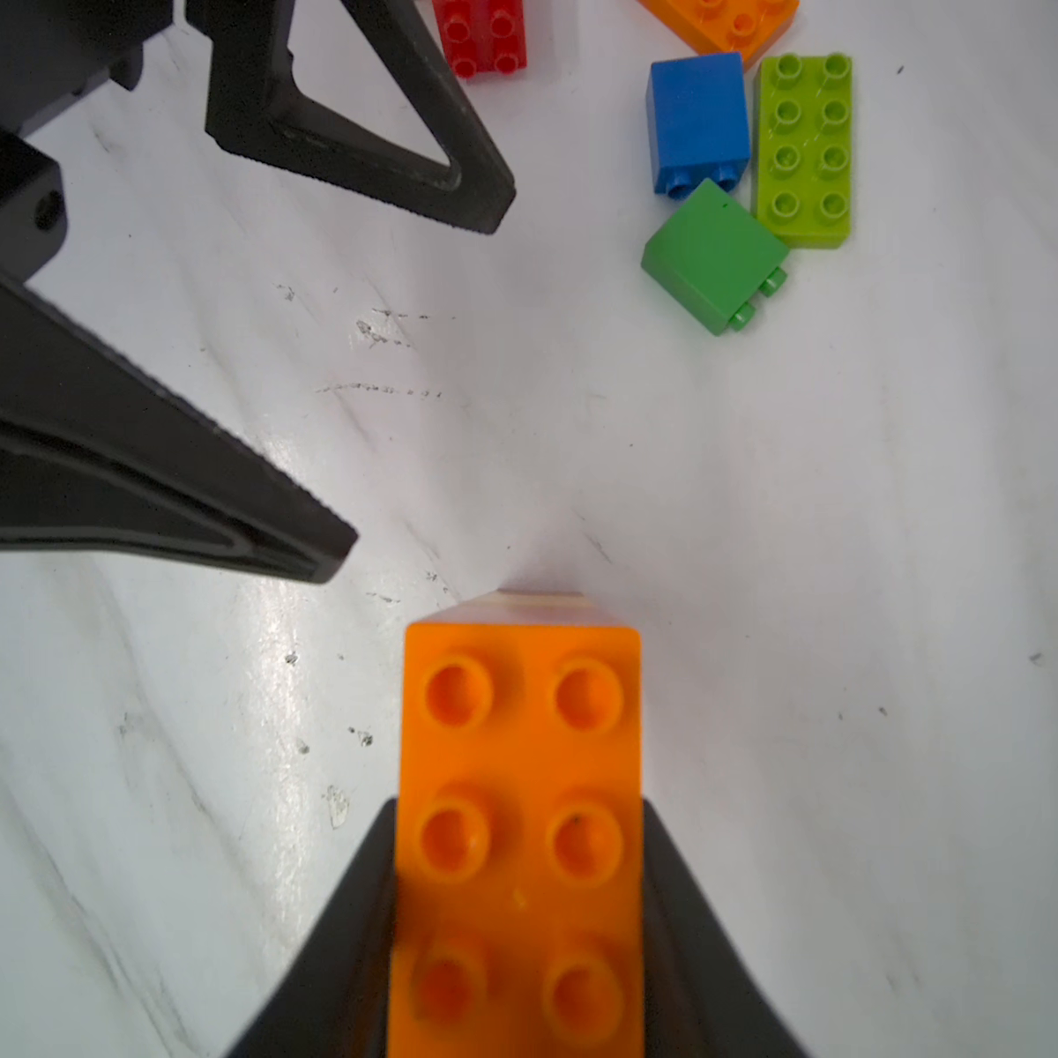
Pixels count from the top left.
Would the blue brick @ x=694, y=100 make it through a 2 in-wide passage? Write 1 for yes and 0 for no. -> 1
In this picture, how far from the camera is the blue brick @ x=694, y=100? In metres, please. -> About 0.21 m.
